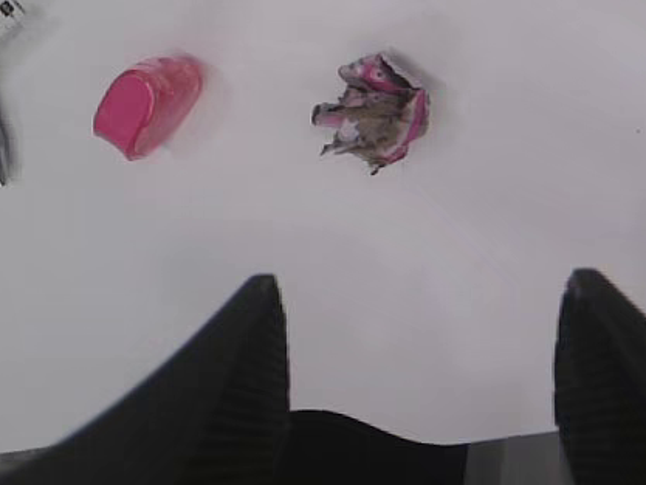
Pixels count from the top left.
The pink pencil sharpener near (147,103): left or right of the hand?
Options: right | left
left

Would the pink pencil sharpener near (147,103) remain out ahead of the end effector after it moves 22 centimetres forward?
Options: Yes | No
No

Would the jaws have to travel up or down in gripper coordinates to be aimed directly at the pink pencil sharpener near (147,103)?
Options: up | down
down

